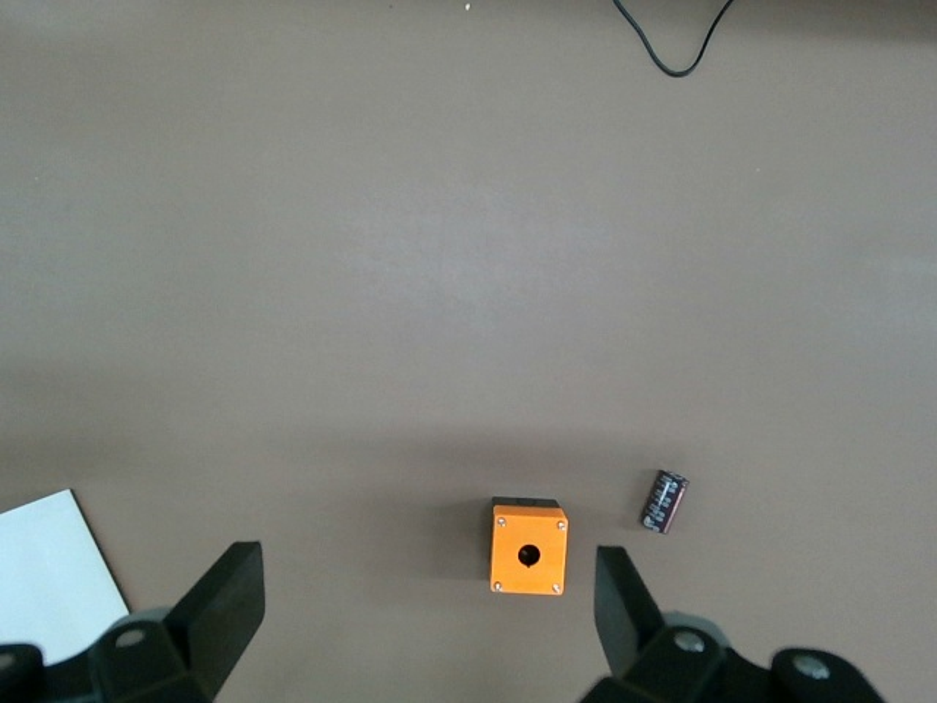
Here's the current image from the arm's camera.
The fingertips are 0.448 m off the table.
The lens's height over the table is 0.608 m.
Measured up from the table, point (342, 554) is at 0.000 m.
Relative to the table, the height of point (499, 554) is 0.062 m.
